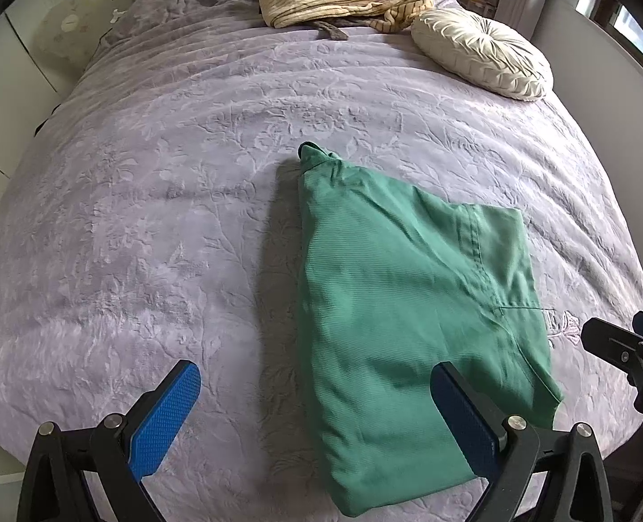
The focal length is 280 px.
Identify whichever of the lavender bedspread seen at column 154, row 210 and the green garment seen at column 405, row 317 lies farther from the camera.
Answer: the lavender bedspread
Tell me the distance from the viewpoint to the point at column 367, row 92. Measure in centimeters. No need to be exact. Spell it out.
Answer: thirty-nine centimetres
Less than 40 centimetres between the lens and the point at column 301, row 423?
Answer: yes
